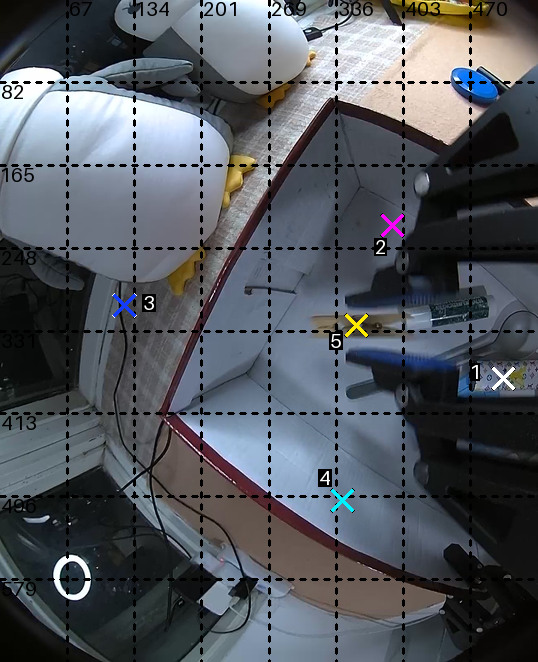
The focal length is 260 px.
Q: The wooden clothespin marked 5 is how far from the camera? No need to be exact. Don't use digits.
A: Eighteen centimetres
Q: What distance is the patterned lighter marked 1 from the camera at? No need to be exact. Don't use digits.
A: Thirteen centimetres
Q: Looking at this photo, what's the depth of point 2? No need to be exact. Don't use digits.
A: Seventeen centimetres
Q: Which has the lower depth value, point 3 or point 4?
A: Point 4
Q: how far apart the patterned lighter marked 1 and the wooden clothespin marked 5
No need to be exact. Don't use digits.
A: Twelve centimetres
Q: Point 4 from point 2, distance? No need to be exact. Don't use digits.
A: Twenty centimetres
